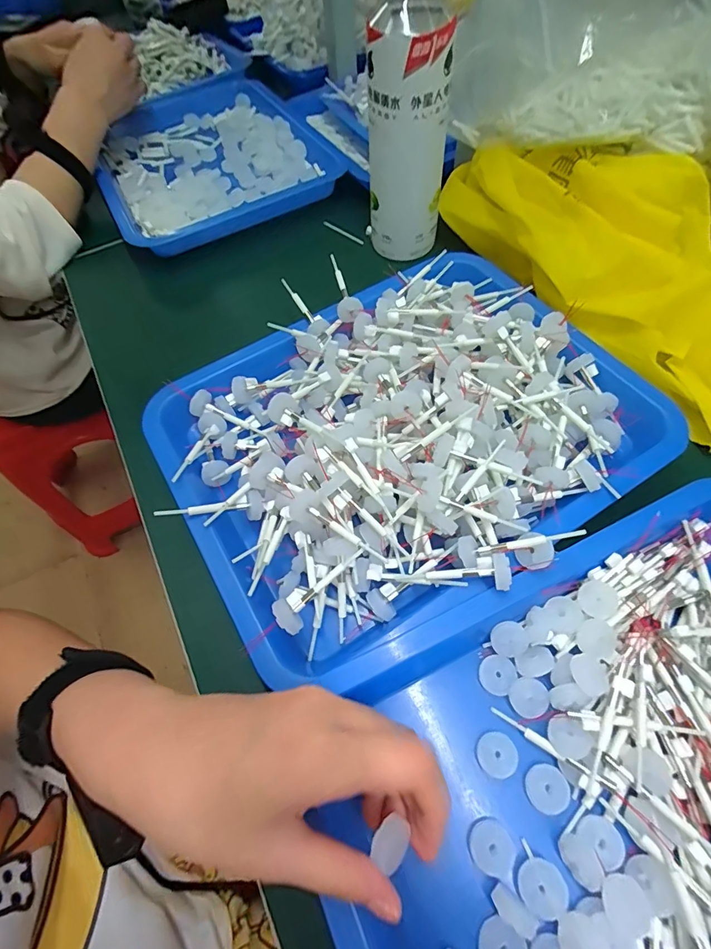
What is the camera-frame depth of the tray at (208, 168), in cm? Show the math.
Edge pixels: (119, 233), (333, 150)
Actual size parallel to the image plane ≈ 29.2 cm
Size in the image = √((333 − 119)² + (233 − 150)²) = 230 px
Focal length ≈ 440 px
Distance = focal length × actual size ÷ size in the image = 440 × 29.2 ÷ 230 = 55.9 cm
